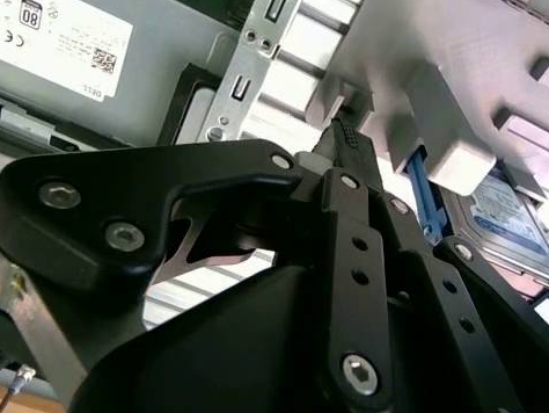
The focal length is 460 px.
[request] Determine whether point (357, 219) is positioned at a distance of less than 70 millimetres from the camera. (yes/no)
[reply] No
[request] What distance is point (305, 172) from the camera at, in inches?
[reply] 5.1 inches
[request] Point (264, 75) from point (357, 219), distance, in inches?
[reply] 4.1 inches
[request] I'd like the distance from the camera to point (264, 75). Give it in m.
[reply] 0.192 metres
